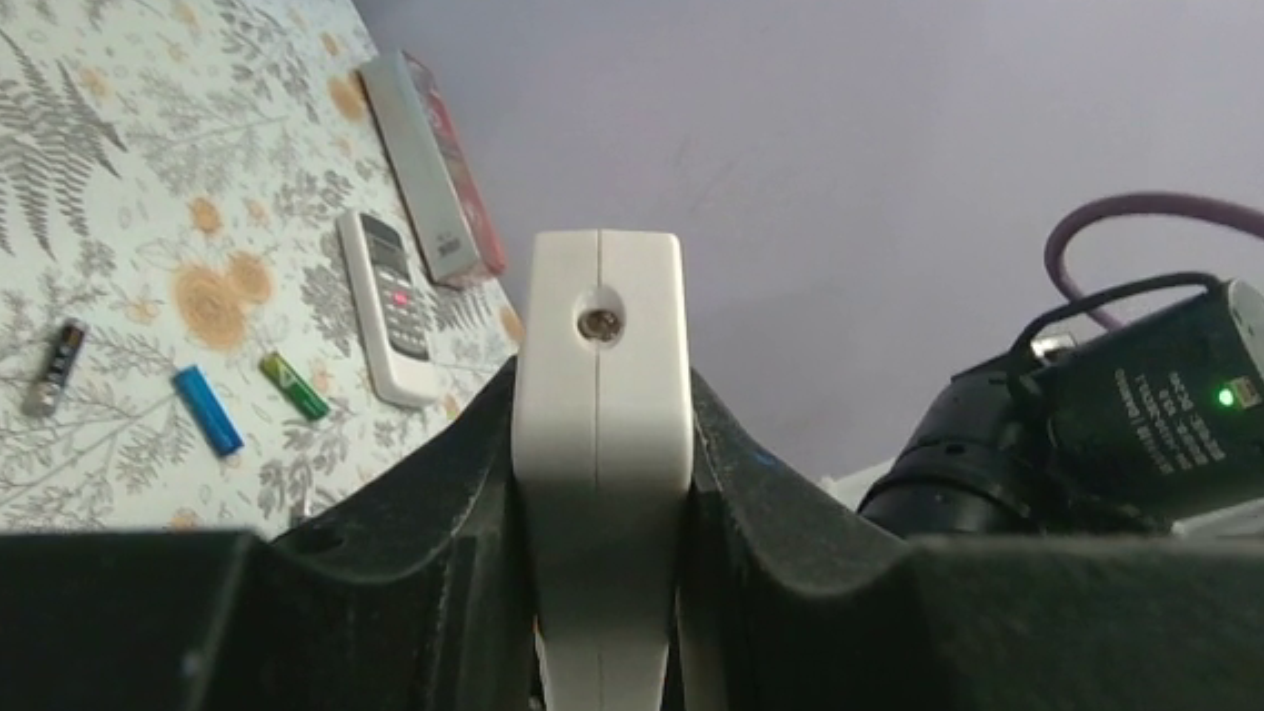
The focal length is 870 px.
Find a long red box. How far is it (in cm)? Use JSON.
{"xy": [429, 163], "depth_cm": 66.8}
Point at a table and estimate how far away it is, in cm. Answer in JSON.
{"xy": [56, 136], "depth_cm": 37.9}
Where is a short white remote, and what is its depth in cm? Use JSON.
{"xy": [385, 307], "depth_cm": 54.5}
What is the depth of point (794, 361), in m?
0.80
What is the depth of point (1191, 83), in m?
0.70
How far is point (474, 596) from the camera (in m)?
0.07
